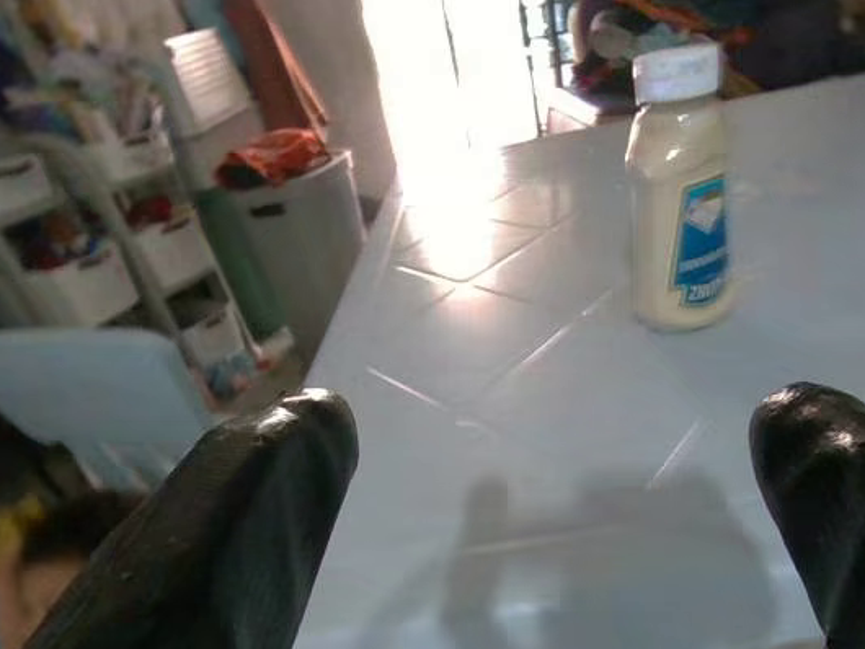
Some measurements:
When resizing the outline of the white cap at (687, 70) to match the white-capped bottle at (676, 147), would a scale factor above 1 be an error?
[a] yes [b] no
b
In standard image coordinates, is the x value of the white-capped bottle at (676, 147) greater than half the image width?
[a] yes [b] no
a
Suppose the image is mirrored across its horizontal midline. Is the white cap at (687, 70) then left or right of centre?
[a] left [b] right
b
